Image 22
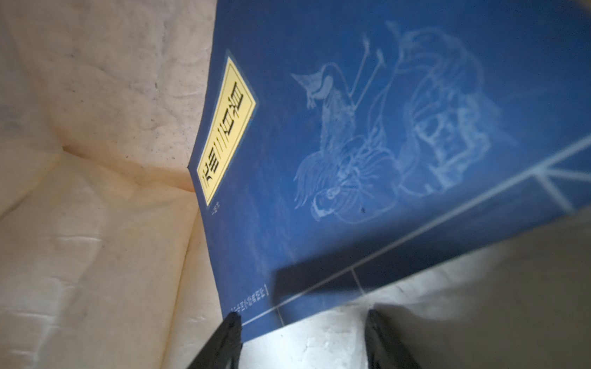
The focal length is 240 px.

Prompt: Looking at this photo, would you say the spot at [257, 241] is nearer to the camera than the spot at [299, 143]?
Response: No.

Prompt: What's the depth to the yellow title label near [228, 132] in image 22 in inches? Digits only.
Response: 5.1

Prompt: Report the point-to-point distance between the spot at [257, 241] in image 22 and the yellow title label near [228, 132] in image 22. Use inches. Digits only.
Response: 2.2

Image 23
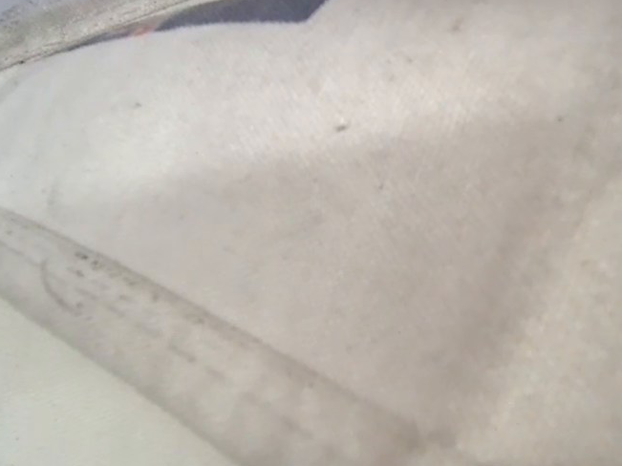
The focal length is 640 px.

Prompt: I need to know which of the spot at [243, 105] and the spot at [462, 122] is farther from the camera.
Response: spot at [243, 105]

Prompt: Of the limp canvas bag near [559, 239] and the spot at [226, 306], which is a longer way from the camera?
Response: spot at [226, 306]

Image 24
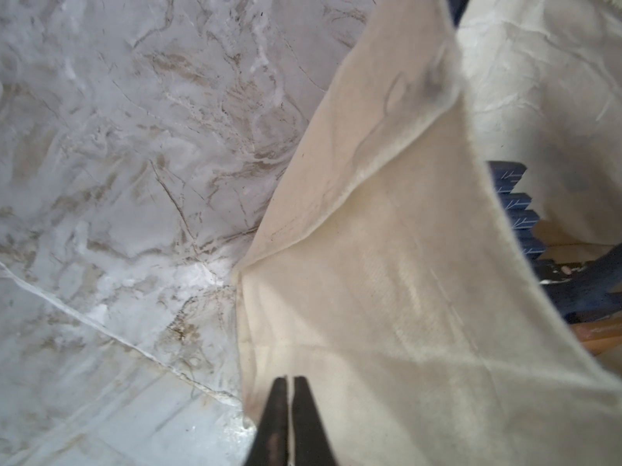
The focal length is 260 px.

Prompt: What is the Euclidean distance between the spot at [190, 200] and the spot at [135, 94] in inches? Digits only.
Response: 4.8

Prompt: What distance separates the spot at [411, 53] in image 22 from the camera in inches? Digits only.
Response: 2.2

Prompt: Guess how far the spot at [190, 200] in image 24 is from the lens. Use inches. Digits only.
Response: 10.6

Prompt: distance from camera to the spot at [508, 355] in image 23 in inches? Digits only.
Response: 3.1

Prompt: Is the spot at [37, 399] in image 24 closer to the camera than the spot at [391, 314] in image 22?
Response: No.

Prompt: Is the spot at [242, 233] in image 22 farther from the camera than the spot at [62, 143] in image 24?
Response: No.

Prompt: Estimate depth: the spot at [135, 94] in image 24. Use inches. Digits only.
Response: 10.6

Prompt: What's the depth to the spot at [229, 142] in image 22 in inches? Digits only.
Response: 5.1

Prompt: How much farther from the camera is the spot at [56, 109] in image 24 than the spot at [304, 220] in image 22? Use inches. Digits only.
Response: 6.2

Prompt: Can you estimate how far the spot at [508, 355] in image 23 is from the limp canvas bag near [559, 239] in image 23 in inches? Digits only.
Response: 0.6

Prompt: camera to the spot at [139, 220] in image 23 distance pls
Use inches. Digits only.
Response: 5.2

